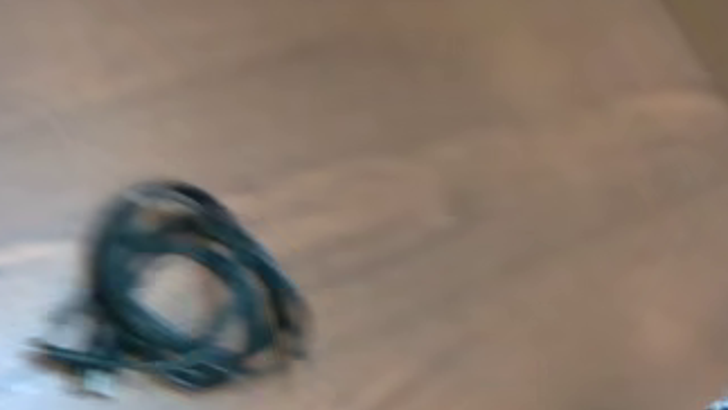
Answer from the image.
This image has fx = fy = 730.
Input: Is point (330,48) nearer to the camera than point (86,226), or the other way round?
Output: Point (86,226).
Input: Please verify whether the lens is less than 400 millimetres from point (643,82).
Output: No.
Input: How far does point (183,390) lie from the point of view of this shot? Write numbers in words.
Output: Four hundred fifty millimetres.
Input: is the camera less than 300 millimetres away from point (499,368)
Output: No.
Input: In this picture, how far from the camera is point (235,14)? Write numbers in words.
Output: Six hundred two millimetres.
Input: camera to point (695,57) distance pls
Write numbers in words.
Output: Nine hundred eighty millimetres.
